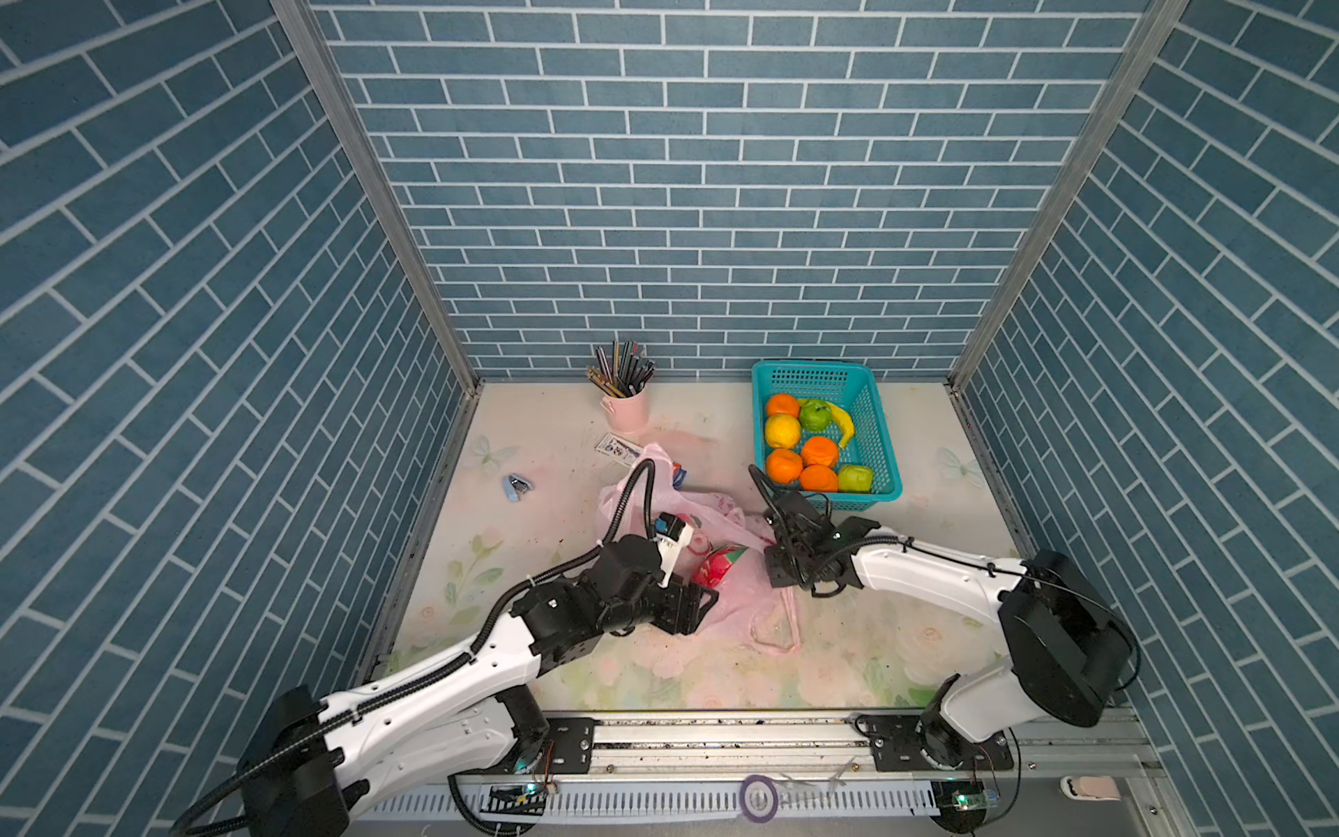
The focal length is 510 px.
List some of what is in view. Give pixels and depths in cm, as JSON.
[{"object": "pink pencil cup", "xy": [625, 415], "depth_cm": 108.1}, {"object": "small blue clip", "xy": [514, 485], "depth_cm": 102.3}, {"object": "green pepper in basket", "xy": [816, 413], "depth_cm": 109.7}]
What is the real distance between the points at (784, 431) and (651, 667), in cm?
51.1
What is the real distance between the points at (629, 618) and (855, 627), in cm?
43.8
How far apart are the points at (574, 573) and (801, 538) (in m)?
0.304
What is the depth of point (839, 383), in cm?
114.8
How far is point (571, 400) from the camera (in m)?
1.216
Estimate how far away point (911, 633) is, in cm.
86.5
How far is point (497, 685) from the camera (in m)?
0.505
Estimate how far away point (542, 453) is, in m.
1.095
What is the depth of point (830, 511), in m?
0.761
